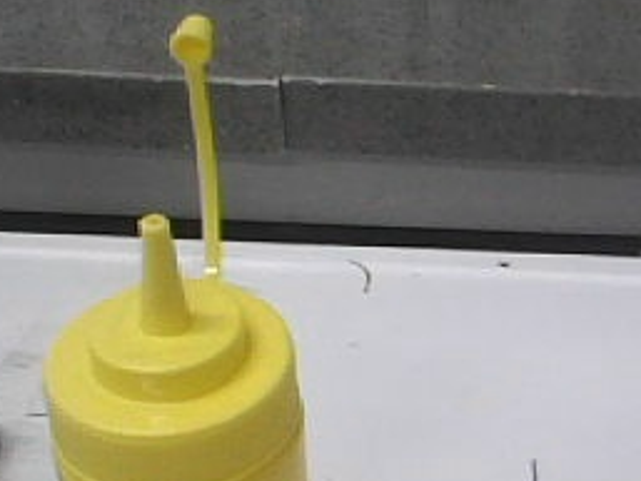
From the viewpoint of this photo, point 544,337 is fifty-five centimetres away.
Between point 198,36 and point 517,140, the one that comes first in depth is point 198,36.
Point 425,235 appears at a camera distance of sixty-two centimetres.
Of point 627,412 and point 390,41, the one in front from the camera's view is point 627,412.
